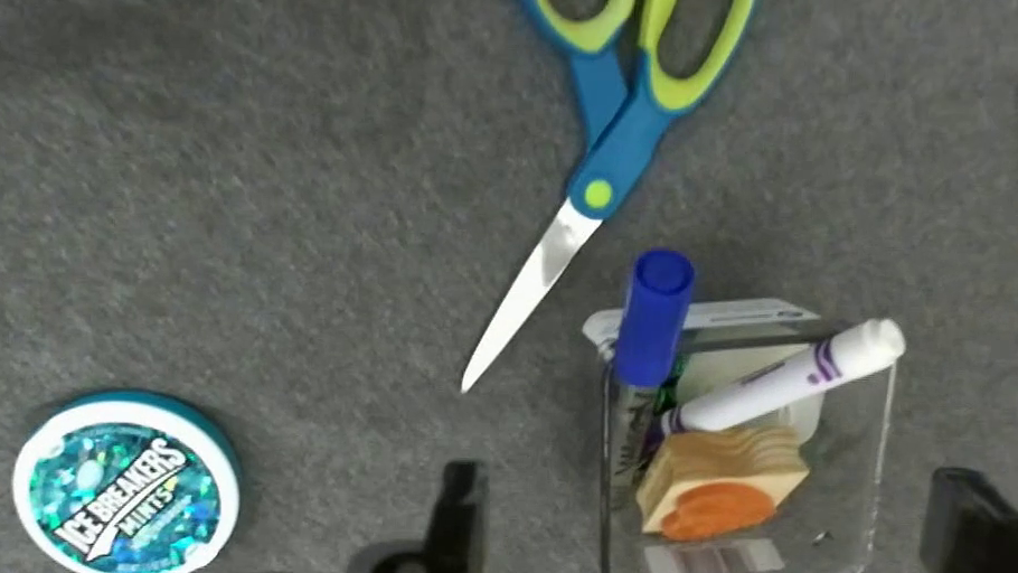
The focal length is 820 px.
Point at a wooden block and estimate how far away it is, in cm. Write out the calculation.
Location: (723, 473)
Endpoints: (638, 491), (806, 474)
Size in pixels = √((806 - 638)² + (491 - 474)²) = 169 px
Real size ≈ 6.0 cm
Depth = focal length · real size / size in pixels = 820 · 6.0 / 169 = 29.1 cm
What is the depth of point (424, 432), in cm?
34.3
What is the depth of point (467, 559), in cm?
12.4
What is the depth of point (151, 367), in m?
0.310
